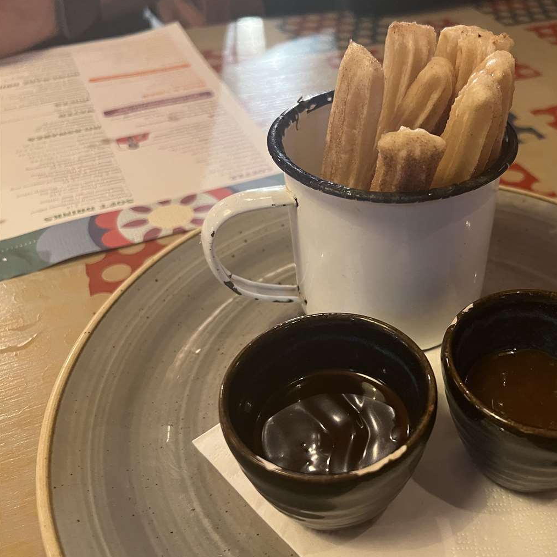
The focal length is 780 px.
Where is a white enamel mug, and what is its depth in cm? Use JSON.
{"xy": [368, 236], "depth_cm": 26.9}
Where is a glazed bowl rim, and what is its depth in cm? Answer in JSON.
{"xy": [352, 473], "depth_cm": 22.1}
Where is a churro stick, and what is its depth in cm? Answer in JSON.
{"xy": [354, 120], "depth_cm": 27.1}
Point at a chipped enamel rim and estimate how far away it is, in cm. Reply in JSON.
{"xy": [367, 196], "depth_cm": 25.4}
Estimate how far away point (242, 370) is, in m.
0.255
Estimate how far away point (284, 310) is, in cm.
33.6
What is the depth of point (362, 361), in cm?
27.7
